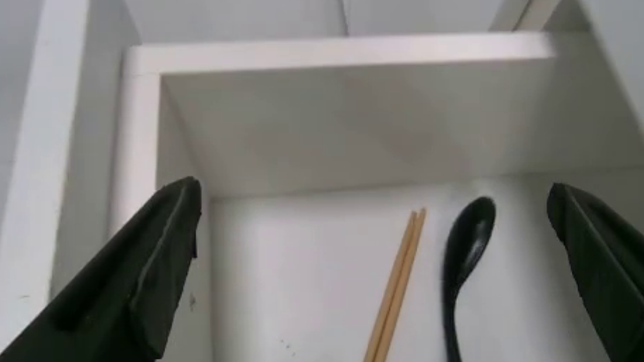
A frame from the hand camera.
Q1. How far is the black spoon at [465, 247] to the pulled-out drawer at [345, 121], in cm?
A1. approx. 13.0 cm

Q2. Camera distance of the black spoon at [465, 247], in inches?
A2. approx. 12.7 in

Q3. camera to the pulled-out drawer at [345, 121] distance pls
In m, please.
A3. approx. 0.276 m

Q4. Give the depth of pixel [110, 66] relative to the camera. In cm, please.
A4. approx. 21.1 cm

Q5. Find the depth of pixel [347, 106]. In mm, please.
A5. approx. 263 mm

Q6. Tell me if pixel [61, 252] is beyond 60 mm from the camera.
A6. yes

